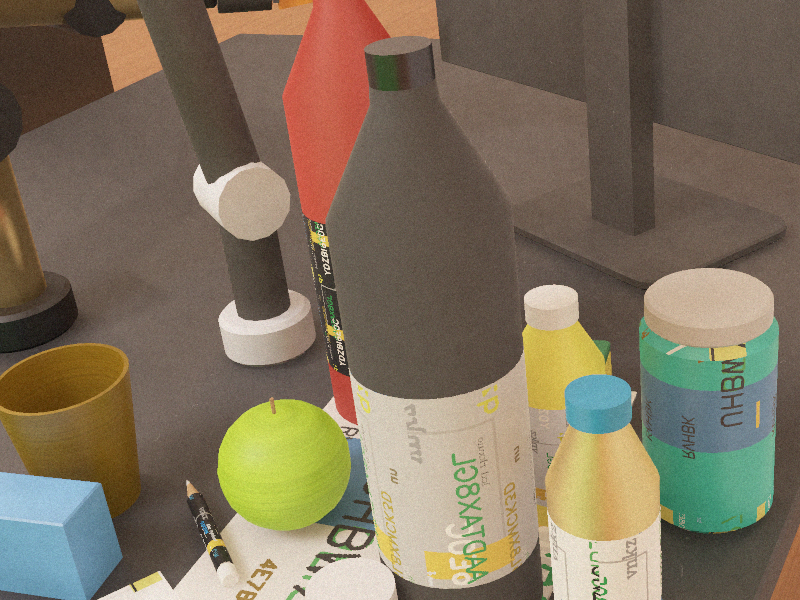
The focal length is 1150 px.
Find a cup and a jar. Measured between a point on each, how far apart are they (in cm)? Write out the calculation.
Cup: pixel (81, 428), depth ≈ 70.5 cm
Jar: pixel (710, 396), depth ≈ 61.8 cm
Difference across the image ≈ 36.3 cm
Depth difference = 70.5 - 61.8 = 8.7 cm
Distance = √(difference across the image² + depth difference²) = √(36.3² + 8.7²) = 37.3 cm
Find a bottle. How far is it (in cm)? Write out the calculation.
Location: (603, 499)
Edges: (546, 489), (659, 486)
Size in pixels = √((659 - 546)² + (489 - 486)²) = 113 px
Real size ≈ 5.2 cm
Depth = focal length × real size / size in pixels = 1150 × 5.2 / 113 = 52.9 cm
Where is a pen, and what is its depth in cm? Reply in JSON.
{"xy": [212, 538], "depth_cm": 69.7}
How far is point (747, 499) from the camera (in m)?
0.651
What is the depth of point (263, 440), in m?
0.677
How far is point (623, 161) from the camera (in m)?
0.987
